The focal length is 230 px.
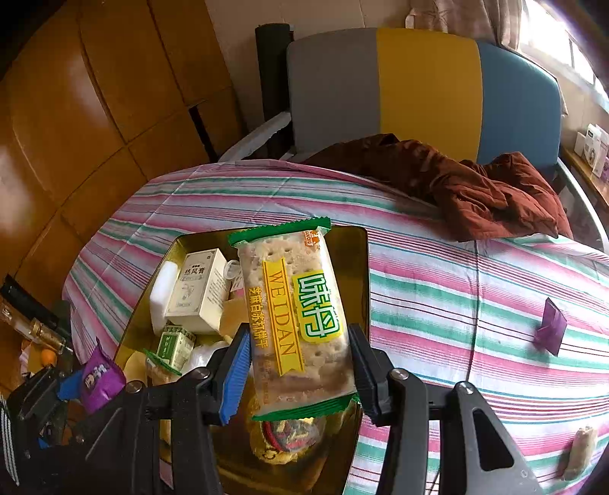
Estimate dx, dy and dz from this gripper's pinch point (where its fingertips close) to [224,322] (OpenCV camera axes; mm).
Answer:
(-70, 15, 75)

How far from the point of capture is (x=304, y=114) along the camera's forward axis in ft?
2.657

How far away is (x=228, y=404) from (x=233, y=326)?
134mm

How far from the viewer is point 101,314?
33.0 cm

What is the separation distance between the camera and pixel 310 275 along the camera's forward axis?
11.7 centimetres

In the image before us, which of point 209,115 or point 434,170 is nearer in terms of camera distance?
point 434,170

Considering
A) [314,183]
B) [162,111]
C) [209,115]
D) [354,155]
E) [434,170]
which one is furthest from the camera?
[209,115]

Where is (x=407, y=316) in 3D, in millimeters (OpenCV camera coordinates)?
(116, 53, 226)

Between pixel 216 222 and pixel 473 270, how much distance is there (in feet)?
1.372

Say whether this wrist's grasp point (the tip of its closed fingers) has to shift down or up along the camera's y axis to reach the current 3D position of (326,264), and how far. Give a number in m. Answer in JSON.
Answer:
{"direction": "up", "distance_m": 0.038}

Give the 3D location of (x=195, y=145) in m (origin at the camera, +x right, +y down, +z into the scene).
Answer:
(-0.521, -0.608, 0.987)

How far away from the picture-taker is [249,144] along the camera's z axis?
0.687 meters

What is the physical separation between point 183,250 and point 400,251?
0.312m

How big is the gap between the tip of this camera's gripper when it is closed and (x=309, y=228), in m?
0.058

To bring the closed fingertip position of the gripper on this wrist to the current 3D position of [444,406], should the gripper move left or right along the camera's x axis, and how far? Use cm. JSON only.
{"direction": "right", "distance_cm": 5.0}

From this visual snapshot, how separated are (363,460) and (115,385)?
199 mm

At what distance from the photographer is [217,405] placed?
0.210 ft

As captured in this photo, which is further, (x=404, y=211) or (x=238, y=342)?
(x=404, y=211)

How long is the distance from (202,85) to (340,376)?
4.445 feet

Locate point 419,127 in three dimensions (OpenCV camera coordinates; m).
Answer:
(0.420, -0.483, 0.631)

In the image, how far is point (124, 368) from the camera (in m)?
0.209

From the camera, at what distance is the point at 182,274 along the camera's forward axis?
0.262 m

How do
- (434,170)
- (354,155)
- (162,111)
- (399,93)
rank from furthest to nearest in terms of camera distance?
1. (162,111)
2. (399,93)
3. (354,155)
4. (434,170)

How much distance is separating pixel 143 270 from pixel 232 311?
0.291 meters

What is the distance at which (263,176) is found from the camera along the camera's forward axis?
0.471 meters

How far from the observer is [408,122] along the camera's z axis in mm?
638
